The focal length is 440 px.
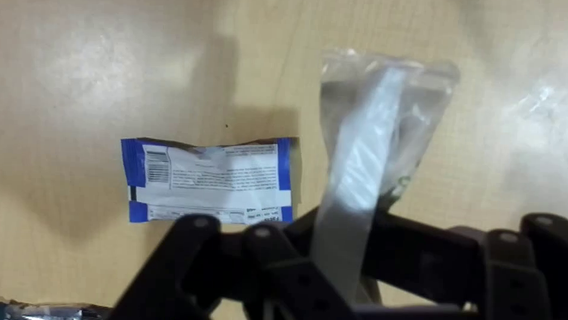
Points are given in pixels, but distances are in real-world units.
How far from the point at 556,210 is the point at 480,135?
0.08 meters

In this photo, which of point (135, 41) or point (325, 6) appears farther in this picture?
point (135, 41)

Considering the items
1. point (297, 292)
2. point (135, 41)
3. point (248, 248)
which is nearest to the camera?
point (297, 292)

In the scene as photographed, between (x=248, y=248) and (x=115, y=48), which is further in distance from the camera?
(x=115, y=48)

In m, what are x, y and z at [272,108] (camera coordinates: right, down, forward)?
(-0.009, -0.040, 0.338)

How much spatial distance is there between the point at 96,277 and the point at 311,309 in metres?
0.36

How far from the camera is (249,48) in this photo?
1.090 feet

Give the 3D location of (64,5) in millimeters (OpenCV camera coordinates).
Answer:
(-177, -124, 348)

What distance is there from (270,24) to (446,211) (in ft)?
0.63

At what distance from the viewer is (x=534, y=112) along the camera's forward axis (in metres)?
0.31

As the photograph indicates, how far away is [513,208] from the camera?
32.4 cm

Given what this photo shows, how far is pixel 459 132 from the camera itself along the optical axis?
12.61 inches

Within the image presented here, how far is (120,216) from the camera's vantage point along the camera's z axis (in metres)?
0.38

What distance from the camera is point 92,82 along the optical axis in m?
0.36

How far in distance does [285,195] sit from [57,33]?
228 millimetres

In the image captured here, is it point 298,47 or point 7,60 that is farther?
point 7,60

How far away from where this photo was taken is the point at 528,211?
32.3 cm

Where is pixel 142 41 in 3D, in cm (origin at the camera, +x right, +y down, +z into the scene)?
(-11.2, -9.3, 34.4)

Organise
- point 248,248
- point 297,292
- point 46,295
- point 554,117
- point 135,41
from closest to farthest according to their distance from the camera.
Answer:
point 297,292 < point 248,248 < point 554,117 < point 135,41 < point 46,295

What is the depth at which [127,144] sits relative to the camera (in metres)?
0.35

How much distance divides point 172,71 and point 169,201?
103mm

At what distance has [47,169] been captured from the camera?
14.88 inches

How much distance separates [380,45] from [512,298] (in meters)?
0.26
